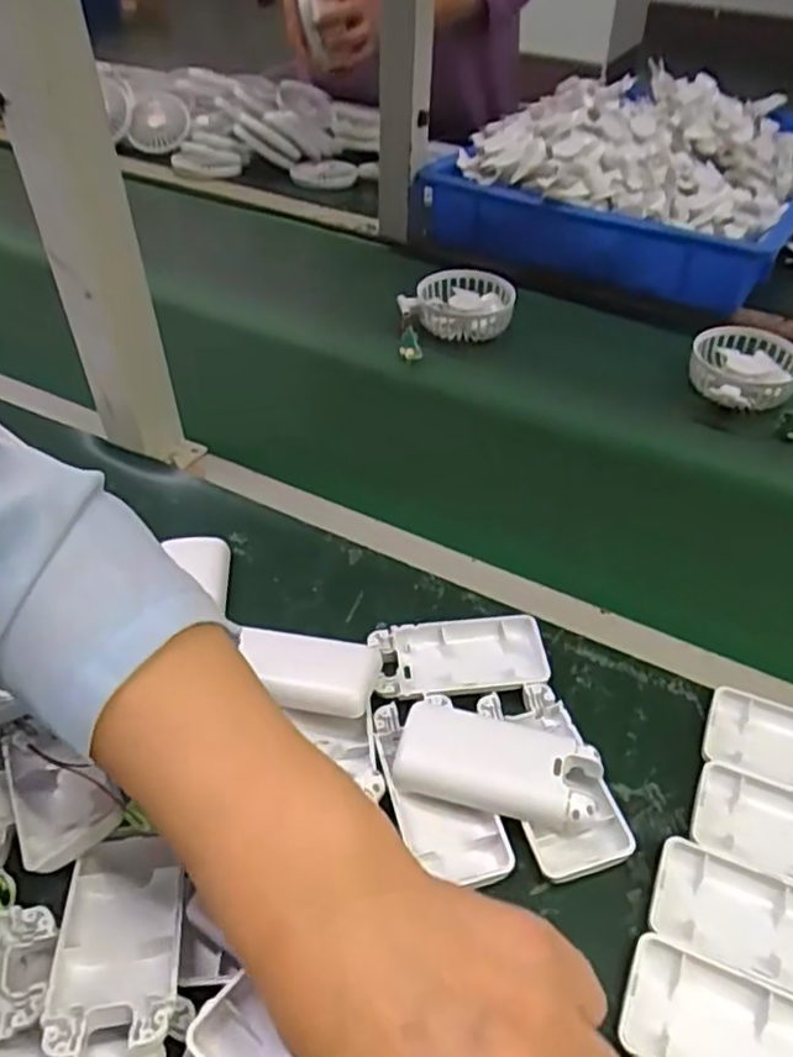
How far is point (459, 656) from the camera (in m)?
0.414
